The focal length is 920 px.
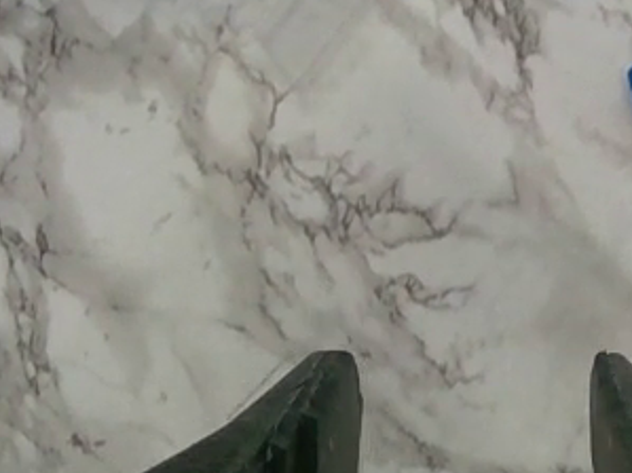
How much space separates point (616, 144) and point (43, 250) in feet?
0.75

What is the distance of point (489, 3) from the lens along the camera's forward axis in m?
0.36

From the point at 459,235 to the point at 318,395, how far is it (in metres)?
0.21

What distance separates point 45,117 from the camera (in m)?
0.42

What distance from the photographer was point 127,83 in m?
0.41

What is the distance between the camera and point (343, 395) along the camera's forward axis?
13.6 cm

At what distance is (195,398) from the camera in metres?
0.34

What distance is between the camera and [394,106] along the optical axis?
357mm

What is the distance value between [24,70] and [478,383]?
0.26 metres

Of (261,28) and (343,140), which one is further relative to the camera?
(261,28)

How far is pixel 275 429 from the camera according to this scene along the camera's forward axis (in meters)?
0.11

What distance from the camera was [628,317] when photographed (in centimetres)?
29.0

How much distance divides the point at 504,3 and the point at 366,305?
0.434 feet

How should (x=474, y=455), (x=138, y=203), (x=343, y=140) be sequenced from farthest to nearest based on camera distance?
(x=138, y=203) → (x=343, y=140) → (x=474, y=455)

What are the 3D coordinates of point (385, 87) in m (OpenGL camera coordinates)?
(0.028, 0.058, -0.362)

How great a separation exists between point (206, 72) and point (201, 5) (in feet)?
0.12

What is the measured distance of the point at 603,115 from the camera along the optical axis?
0.32 m

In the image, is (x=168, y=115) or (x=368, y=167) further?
(x=168, y=115)

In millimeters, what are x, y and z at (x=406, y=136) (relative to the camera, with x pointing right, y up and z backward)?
(35, 38, -349)

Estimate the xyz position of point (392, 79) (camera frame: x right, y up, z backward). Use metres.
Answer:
(0.031, 0.062, -0.363)

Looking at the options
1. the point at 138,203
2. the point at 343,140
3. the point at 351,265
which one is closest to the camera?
the point at 351,265

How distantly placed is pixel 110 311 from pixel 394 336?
114mm

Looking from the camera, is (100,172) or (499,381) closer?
(499,381)
